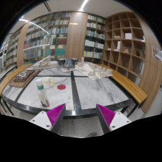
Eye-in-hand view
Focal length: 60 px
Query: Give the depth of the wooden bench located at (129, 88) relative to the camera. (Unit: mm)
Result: 895 mm
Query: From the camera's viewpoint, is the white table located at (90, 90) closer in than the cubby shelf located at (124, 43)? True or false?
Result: true
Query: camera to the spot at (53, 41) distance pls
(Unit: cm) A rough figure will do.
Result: 202 cm
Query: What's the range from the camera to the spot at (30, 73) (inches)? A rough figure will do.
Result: 29 in
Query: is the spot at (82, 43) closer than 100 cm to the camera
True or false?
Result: false
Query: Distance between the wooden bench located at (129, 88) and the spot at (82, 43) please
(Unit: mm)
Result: 2296 mm
